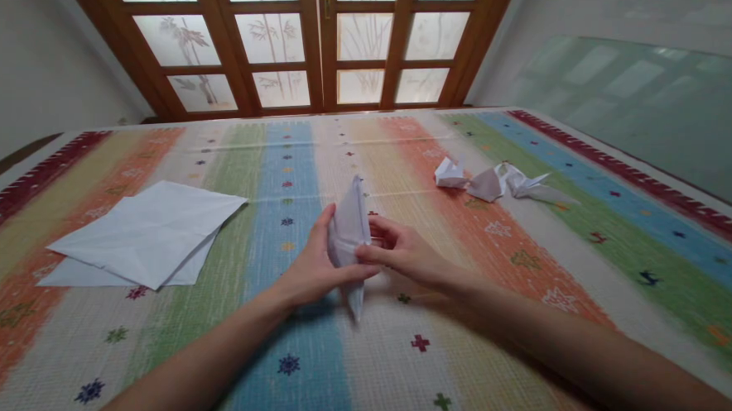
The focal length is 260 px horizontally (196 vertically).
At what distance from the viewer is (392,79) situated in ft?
6.461

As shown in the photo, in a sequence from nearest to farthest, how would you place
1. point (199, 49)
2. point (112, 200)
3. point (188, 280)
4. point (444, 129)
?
point (188, 280) < point (112, 200) < point (444, 129) < point (199, 49)

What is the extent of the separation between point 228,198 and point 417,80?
2.173 metres

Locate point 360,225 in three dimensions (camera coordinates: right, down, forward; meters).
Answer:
(-0.007, 0.028, 0.280)

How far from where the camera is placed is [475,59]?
1.904m

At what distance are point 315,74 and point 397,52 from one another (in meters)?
0.635

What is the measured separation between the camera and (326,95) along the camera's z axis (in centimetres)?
202.4

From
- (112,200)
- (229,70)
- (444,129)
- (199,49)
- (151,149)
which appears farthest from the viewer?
(229,70)

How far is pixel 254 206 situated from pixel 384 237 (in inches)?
10.22

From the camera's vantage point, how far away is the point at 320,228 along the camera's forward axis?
0.306 m

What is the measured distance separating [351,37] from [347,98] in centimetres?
54.1

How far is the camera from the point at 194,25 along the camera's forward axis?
4.397 feet

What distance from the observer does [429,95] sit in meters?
2.164

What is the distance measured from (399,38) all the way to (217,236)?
6.927ft

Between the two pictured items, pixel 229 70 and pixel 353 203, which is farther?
pixel 229 70

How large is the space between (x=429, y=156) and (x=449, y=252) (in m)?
0.318

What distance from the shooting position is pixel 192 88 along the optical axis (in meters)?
1.714

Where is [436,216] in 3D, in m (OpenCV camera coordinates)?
(0.121, 0.025, 0.470)

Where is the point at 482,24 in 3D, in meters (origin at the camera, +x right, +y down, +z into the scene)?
(0.787, -1.631, 1.695)

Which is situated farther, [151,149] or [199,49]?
[199,49]

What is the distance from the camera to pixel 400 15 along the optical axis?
5.077 ft

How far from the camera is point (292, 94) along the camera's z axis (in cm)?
194.6

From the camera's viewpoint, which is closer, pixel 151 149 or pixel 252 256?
pixel 252 256
